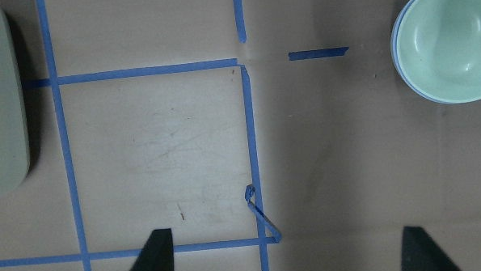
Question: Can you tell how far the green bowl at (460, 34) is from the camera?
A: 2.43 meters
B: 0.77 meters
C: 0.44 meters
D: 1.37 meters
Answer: C: 0.44 meters

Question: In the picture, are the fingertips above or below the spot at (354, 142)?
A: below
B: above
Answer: A: below

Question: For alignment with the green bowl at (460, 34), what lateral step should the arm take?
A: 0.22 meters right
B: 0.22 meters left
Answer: A: 0.22 meters right

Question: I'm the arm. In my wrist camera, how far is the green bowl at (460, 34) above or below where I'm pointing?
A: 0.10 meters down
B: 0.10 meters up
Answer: B: 0.10 meters up

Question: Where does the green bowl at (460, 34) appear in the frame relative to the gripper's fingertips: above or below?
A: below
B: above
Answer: B: above

